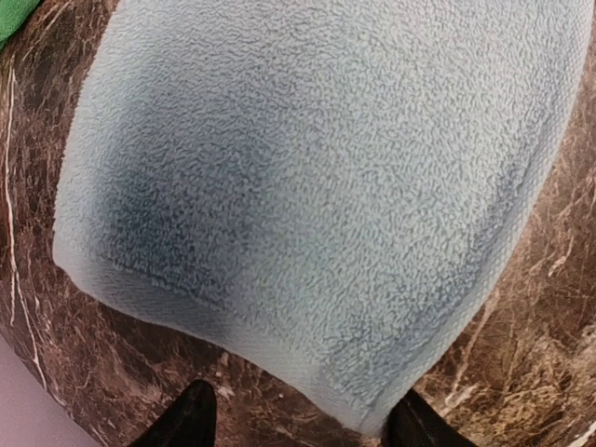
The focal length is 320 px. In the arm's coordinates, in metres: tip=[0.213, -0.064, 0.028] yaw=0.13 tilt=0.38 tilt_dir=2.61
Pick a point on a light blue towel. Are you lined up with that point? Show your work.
Light blue towel: at (301, 182)
Going straight down, the gripper lands at: (307, 373)
Error right in the image ≈ -0.002 m
Error up in the image ≈ 0.065 m
Image right, in the arm's axes = (cos(yaw), sin(yaw)) = (cos(0.13), sin(0.13)) = (0.992, 0.130)
Image up, in the arm's axes = (-sin(yaw), cos(yaw)) = (-0.130, 0.992)
Move = error right × image right + error up × image up = -0.002 × (0.992, 0.130) + 0.065 × (-0.130, 0.992) = (-0.010, 0.064) m
New position = tip + move = (0.213, -0.064) + (-0.010, 0.064) = (0.203, 0.000) m
Distance to move = √((-0.010)² + 0.064²) = 0.065 m
Lined up (within 0.02 m)? 0.065 ≥ 0.02, so no
